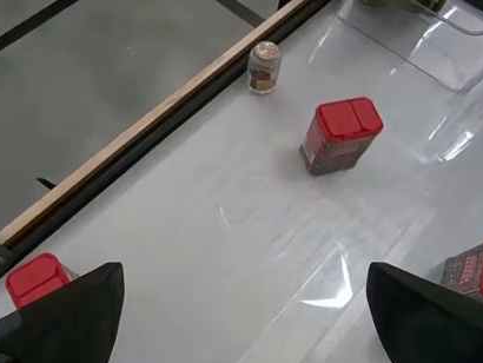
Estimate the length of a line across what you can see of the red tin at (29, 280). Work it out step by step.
Actual span ≈ 5.0 cm
Edge pixels: (8, 292), (61, 264)
Apparent span = √((61 - 8)² + (292 - 264)²) = 60 px
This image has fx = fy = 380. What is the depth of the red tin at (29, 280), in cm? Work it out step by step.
Depth = focal length × actual span / apparent span = 380 × 5.0 / 60 = 31.7 cm
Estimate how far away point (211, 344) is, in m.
0.394
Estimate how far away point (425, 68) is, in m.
0.536
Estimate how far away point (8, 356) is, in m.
0.057
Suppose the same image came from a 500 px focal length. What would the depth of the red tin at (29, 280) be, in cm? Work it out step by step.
Depth = focal length × actual span / apparent span = 500 × 5.0 / 60 = 41.7 cm
